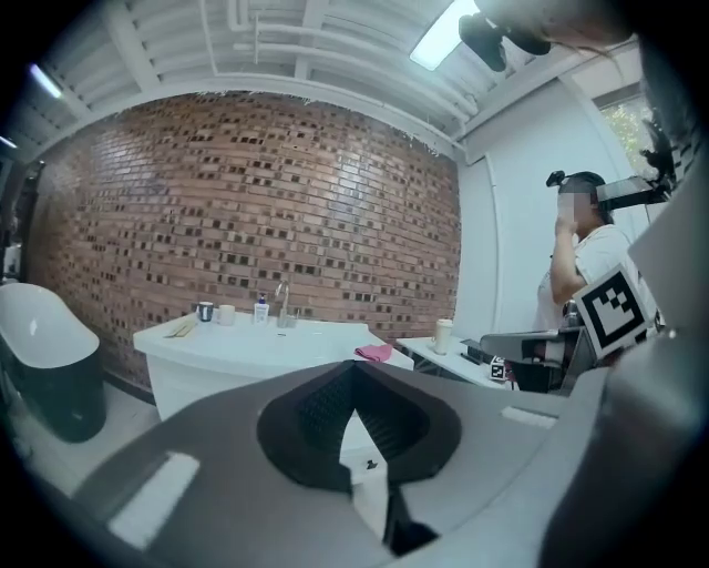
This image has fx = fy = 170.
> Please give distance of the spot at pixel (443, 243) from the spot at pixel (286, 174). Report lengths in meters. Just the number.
1.308
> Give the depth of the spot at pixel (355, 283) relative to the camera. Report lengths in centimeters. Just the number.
105.1
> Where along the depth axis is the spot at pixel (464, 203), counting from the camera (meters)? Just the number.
1.388
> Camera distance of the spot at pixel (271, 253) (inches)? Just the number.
34.4
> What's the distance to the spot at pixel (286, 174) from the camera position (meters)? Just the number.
0.881
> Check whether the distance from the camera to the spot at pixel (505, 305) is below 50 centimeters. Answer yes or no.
no
